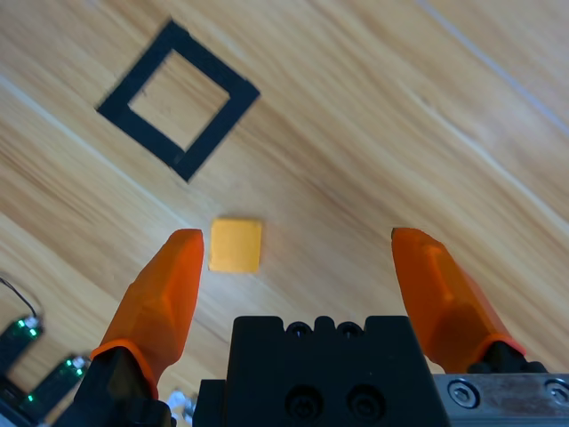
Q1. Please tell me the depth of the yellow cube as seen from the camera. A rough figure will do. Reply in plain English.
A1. Close to 0.27 m.

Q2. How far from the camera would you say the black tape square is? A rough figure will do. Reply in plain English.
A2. About 0.30 m.

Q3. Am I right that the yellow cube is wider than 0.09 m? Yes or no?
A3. no

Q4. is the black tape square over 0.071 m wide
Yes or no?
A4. yes

